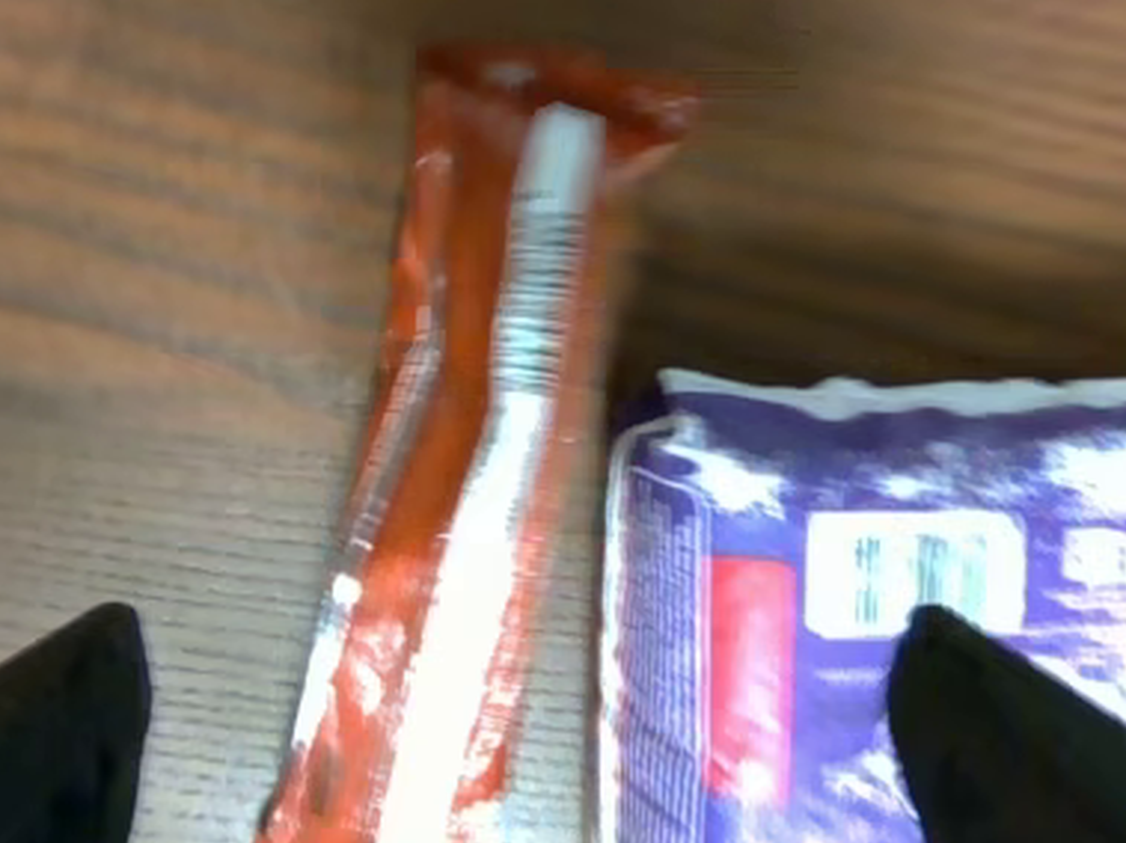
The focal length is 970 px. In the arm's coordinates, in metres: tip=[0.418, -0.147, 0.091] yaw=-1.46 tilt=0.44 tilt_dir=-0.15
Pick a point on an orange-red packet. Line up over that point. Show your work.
Orange-red packet: at (464, 467)
Spot straight below the gripper: (461, 496)
Offset right in the image ≈ 0.001 m
Offset up in the image ≈ 0.005 m
Image right, in the arm's axes = (cos(yaw), sin(yaw)) = (cos(-1.46), sin(-1.46)) = (0.111, -0.994)
Image up, in the arm's axes = (-sin(yaw), cos(yaw)) = (0.994, 0.111)
Move = offset right * image right + offset up * image up = 0.001 * (0.111, -0.994) + 0.005 * (0.994, 0.111) = (0.005, 0.000) m
Goal = tip + move = (0.418, -0.147) + (0.005, 0.000) = (0.423, -0.147) m
Distance to move = sqrt(0.005^2 + 0.000^2) = 0.005 m
Lined up before moving (within 0.02 m)? 0.005 < 0.02, so yes
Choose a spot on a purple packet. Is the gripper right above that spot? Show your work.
Purple packet: at (987, 586)
Spot straight below the gripper: (461, 496)
Offset right in the image ≈ 0.081 m
Offset up in the image ≈ -0.009 m
Image right, in the arm's axes = (cos(yaw), sin(yaw)) = (cos(-1.46), sin(-1.46)) = (0.111, -0.994)
Image up, in the arm's axes = (-sin(yaw), cos(yaw)) = (0.994, 0.111)
Move = offset right * image right + offset up * image up = 0.081 * (0.111, -0.994) + (-0.009) * (0.994, 0.111) = (0.000, -0.082) m
Goal = tip + move = (0.418, -0.147) + (0.000, -0.082) = (0.418, -0.229) m
Distance to move = sqrt(0.000^2 + (-0.082)^2) = 0.082 m
Lined up (within 0.02 m)? 0.082 >= 0.02, so no
